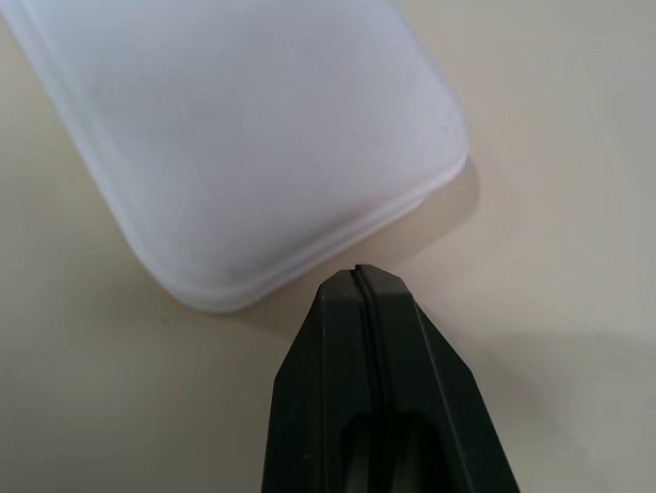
Operator: Find the distance between pixel <329, 168> and the camera. [cm] Return JSON.
Robot: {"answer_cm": 9.6}
Operator: Pixel <403, 382> is how far from pixel <329, 168> in cm? Return JSON.
Robot: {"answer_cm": 5.3}
Operator: From the camera, how far is pixel <232, 145> in cm? Return JSON.
Robot: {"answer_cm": 9.2}
Operator: Say which is more distant from the camera: pixel <50, 32> or pixel <403, 382>. Return JSON.
Robot: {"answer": "pixel <50, 32>"}
Operator: Is the distance from the camera to pixel <224, 194> smaller than the distance from the camera to pixel <336, 362>? Return JSON.
Robot: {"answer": false}
